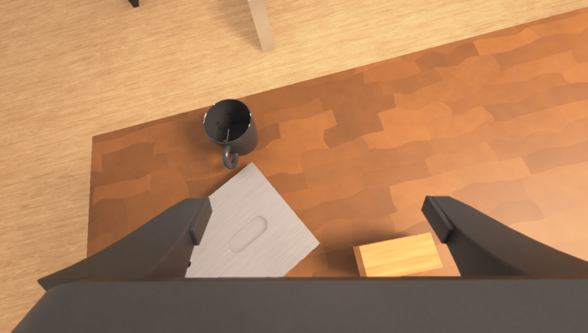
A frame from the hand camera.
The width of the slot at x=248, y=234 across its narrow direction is 0.025 m.
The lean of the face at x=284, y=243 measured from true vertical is 90°.
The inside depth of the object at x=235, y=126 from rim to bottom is 0.062 m.
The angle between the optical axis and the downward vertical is 19°.
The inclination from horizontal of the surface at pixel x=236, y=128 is 2°.
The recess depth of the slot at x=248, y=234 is 0.004 m.
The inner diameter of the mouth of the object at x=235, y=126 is 0.069 m.
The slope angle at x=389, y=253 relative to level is 0°.
